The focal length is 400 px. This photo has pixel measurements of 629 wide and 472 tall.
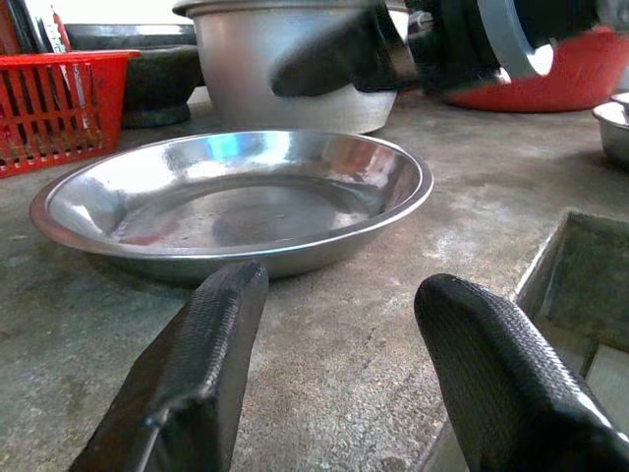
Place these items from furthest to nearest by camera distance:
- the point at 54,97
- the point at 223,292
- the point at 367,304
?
1. the point at 54,97
2. the point at 367,304
3. the point at 223,292

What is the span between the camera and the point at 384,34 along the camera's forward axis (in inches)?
7.12

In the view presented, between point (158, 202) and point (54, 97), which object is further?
point (54, 97)

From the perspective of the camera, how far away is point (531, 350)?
0.064m

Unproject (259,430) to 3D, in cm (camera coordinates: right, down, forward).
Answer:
(-1.5, 5.0, 10.4)

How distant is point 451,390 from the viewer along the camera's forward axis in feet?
0.292

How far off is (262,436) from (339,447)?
20 mm

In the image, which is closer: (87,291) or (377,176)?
(87,291)

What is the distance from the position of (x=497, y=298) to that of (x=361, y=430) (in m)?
0.051

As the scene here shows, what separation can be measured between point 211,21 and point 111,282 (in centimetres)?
25.3

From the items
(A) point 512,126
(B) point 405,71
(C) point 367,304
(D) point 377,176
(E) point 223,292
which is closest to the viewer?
(E) point 223,292

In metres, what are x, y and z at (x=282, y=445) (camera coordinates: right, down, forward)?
(-0.009, 0.052, 0.100)

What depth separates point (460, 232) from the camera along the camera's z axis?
204 millimetres

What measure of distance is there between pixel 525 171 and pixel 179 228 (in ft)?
0.792

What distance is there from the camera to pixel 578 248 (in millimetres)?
225

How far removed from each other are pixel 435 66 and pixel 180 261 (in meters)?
0.139

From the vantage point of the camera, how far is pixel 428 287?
0.106 metres

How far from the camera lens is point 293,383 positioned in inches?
4.65

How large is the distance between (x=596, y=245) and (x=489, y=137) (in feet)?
0.641

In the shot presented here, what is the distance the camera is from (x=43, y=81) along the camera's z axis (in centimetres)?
30.1

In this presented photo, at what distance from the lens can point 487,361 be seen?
6.8 centimetres

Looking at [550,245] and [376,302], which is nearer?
[376,302]

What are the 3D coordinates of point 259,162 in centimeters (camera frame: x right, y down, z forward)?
(-4.1, -5.2, 28.1)
